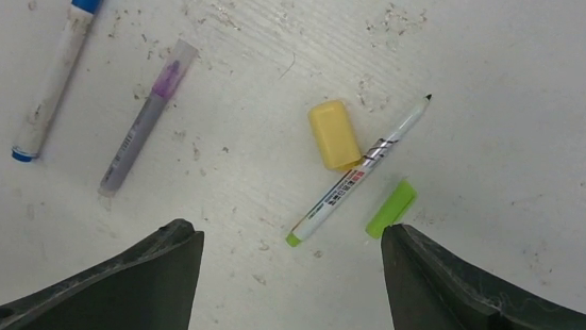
Q: To get the green cap seen at (403,196) out of the picture by the shortest sideways route, do I slide it right or left?
A: right
Q: Picture a shutter sliding up over the image from the bottom. Which gets covered first: the green cap seen at (403,196) or the yellow cap seen at (329,116)?
A: the green cap
Q: Cropping away the half of the image without the green cap seen at (403,196), which half would be kept, left or right?
A: right
